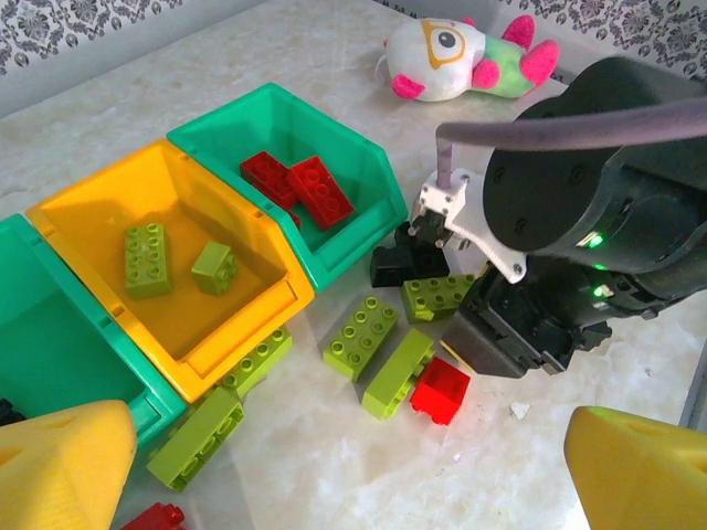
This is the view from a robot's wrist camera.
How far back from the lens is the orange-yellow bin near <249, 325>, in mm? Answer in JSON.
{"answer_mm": 310}

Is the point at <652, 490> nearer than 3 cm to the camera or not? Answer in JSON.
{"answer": false}

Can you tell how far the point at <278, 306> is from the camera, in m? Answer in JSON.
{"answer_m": 0.323}

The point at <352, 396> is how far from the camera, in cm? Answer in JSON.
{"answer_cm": 32.7}

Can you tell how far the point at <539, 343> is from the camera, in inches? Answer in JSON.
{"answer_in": 9.5}

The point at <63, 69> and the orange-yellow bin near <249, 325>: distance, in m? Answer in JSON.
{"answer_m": 0.438}

